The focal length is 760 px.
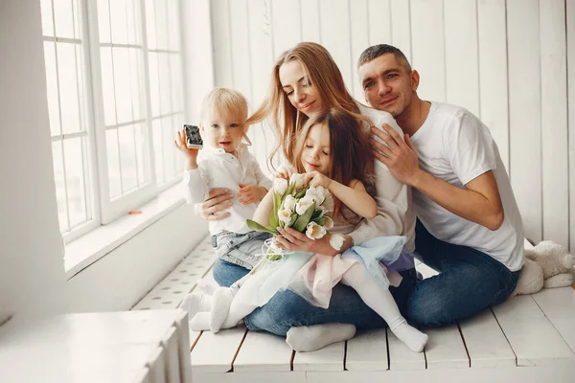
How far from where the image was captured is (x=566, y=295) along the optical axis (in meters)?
3.17

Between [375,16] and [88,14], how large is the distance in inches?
93.1

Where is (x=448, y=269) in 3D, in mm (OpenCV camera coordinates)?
(629, 306, 2963)

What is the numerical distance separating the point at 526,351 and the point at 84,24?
2386 millimetres

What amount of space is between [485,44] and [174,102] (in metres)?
2.18

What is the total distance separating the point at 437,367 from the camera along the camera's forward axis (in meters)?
2.53

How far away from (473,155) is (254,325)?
1045 millimetres

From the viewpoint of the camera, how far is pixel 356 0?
208 inches

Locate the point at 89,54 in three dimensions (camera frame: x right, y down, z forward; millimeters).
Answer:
(-929, -646, 3553)

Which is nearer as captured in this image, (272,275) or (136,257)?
(272,275)

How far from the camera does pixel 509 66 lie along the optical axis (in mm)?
5113

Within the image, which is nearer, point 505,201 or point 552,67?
point 505,201

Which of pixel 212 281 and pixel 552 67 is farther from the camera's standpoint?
pixel 552 67

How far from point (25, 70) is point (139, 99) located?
6.72 feet

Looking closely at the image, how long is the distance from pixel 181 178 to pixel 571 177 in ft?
8.73

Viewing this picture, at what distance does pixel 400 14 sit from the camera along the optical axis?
206 inches

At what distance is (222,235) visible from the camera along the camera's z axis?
335 cm

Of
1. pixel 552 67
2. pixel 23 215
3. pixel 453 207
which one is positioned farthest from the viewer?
pixel 552 67

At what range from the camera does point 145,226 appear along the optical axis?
388 cm

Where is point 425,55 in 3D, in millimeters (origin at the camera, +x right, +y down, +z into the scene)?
(960, -946, 5242)

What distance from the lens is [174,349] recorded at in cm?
210

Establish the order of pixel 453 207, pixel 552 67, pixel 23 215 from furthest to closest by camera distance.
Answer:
pixel 552 67 > pixel 453 207 > pixel 23 215

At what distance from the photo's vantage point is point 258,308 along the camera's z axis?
287 cm
